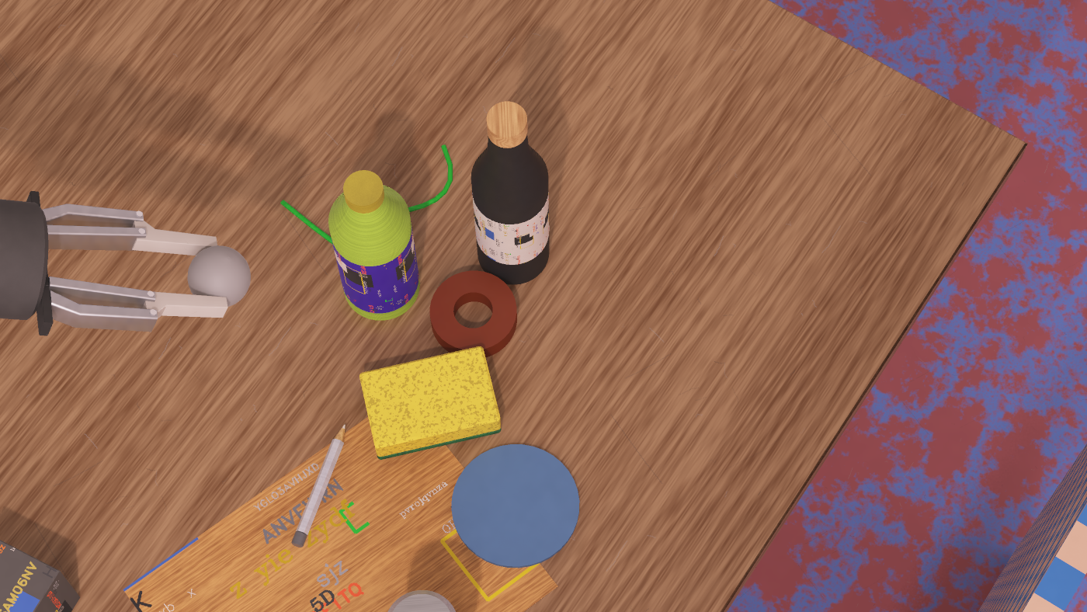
**Question:** Tell me how far into the scene the pencil @ x=318, y=489 sits, measured from the camera. I need it in m. A rough figure will do. Answer in a sentence.
**Answer:** The camera is 1.7 m from the pencil @ x=318, y=489.

**Question:** What's the z-distance of the sponge @ x=430, y=402 from the camera in m? A rough figure will do. Tell me briefly.
**Answer:** 1.7 m.

**Question:** Can you estimate how far point x=582, y=228 is from the pencil @ x=318, y=489 in m? A rough figure will do. Answer in a sentence.
**Answer:** That's roughly 0.3 m.

**Question:** Range to the coaster @ x=515, y=505 in m? A rough figure will do. Answer in a sentence.
**Answer:** The coaster @ x=515, y=505 sits about 1.7 m away.

